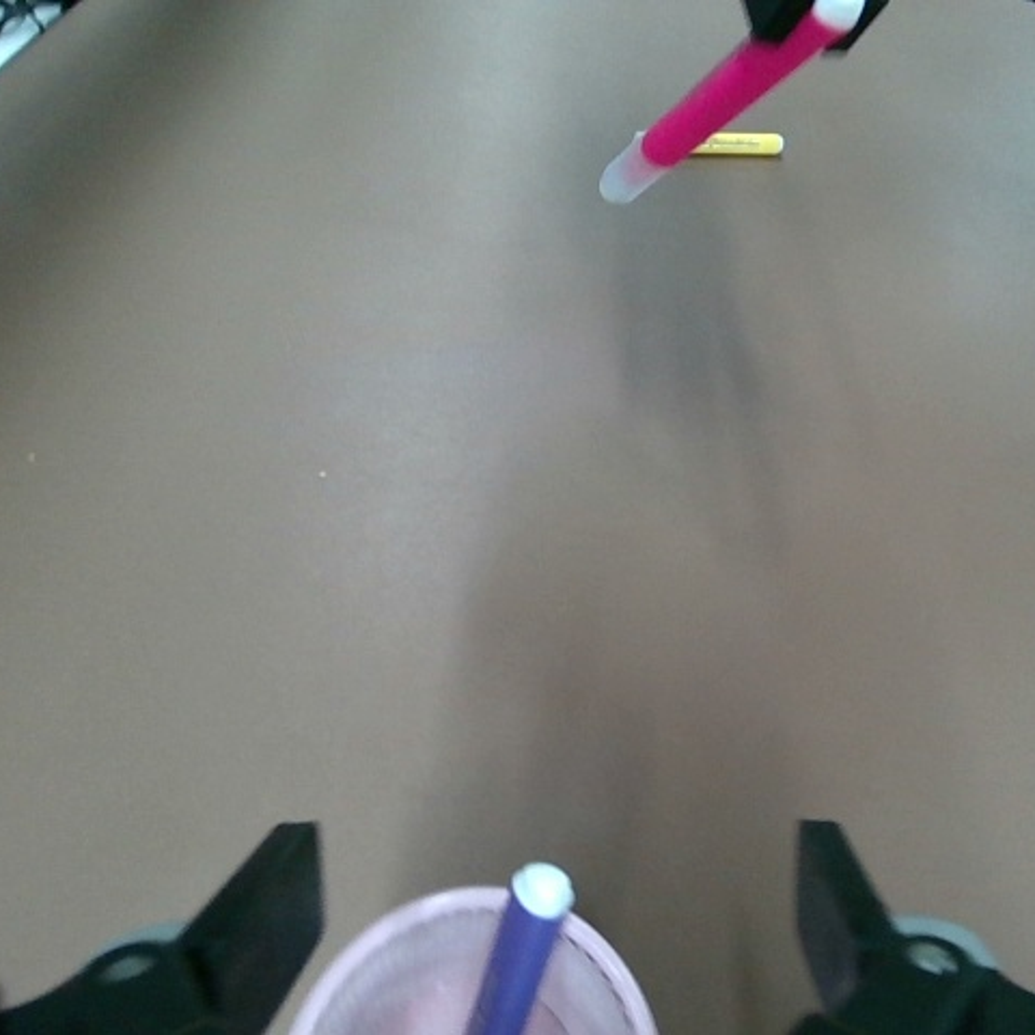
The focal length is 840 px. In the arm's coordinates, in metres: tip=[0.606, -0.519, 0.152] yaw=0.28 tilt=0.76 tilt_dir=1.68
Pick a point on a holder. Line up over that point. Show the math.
Holder: pixel (380, 982)
Going straight down, the gripper lands at: (553, 863)
Offset right in the image ≈ -0.040 m
Offset up in the image ≈ -0.011 m
Image right, in the arm's axes = (cos(yaw), sin(yaw)) = (cos(0.28), sin(0.28)) = (0.961, 0.276)
Image up, in the arm's axes = (-sin(yaw), cos(yaw)) = (-0.276, 0.961)
Move = offset right × image right + offset up × image up = -0.040 × (0.961, 0.276) + (-0.011) × (-0.276, 0.961) = (-0.035, -0.022) m
Target = tip + move = (0.606, -0.519) + (-0.035, -0.022) = (0.571, -0.541) m
Distance to move = √((-0.035)² + (-0.022)²) = 0.041 m
Lined up already (within 0.02 m)? 0.041 ≥ 0.02, so no
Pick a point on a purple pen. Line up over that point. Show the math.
Purple pen: pixel (522, 958)
Going straight down, the gripper lands at: (553, 863)
Offset right in the image ≈ -0.005 m
Offset up in the image ≈ -0.016 m
Image right, in the arm's axes = (cos(yaw), sin(yaw)) = (cos(0.28), sin(0.28)) = (0.961, 0.276)
Image up, in the arm's axes = (-sin(yaw), cos(yaw)) = (-0.276, 0.961)
Move = offset right × image right + offset up × image up = -0.005 × (0.961, 0.276) + (-0.016) × (-0.276, 0.961) = (0.000, -0.017) m
Target = tip + move = (0.606, -0.519) + (0.000, -0.017) = (0.606, -0.536) m
Distance to move = √(0.000² + (-0.017)²) = 0.017 m
Lined up already (within 0.02 m)? 0.017 < 0.02, so yes
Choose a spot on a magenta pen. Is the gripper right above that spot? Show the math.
Magenta pen: pixel (721, 104)
Going straight down, the gripper lands at: (553, 863)
Offset right in the image ≈ 0.052 m
Offset up in the image ≈ 0.265 m
Image right, in the arm's axes = (cos(yaw), sin(yaw)) = (cos(0.28), sin(0.28)) = (0.961, 0.276)
Image up, in the arm's axes = (-sin(yaw), cos(yaw)) = (-0.276, 0.961)
Move = offset right × image right + offset up × image up = 0.052 × (0.961, 0.276) + 0.265 × (-0.276, 0.961) = (-0.023, 0.269) m
Target = tip + move = (0.606, -0.519) + (-0.023, 0.269) = (0.583, -0.250) m
Distance to move = √((-0.023)² + 0.269²) = 0.270 m
Lined up (within 0.02 m)? 0.270 ≥ 0.02, so no
